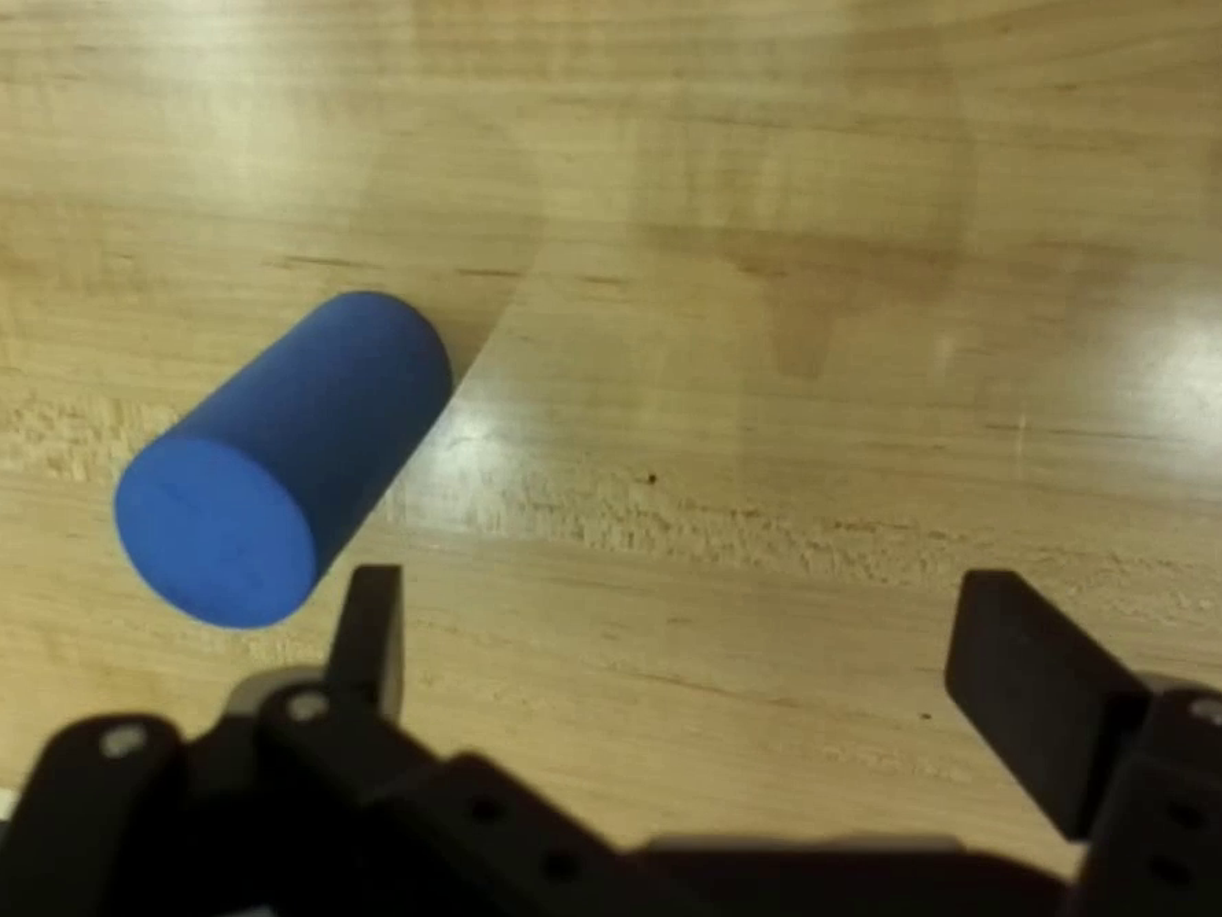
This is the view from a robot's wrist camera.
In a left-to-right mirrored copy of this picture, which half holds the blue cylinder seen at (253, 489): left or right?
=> right
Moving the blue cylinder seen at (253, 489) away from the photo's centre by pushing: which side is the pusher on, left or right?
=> right
